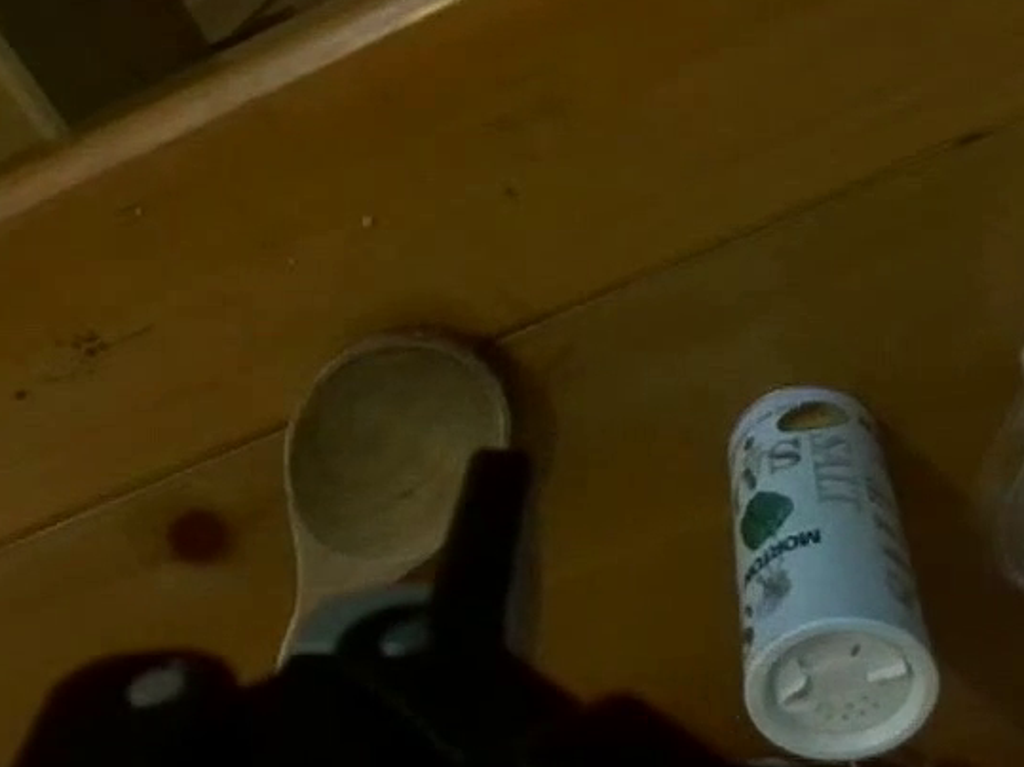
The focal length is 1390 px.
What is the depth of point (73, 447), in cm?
37.9
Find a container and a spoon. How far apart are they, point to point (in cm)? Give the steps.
Container: at (838, 659), depth ≈ 29.8 cm
Spoon: at (407, 407), depth ≈ 36.7 cm
Offset in the image plane ≈ 11.5 cm
Depth offset = 36.7 - 29.8 = 6.9 cm
Straight-line distance = sqrt(offset in the image plane^2 + depth offset^2) = sqrt(11.5^2 + 6.9^2) = 13.4 cm
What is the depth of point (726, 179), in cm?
34.1
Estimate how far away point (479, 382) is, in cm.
35.8
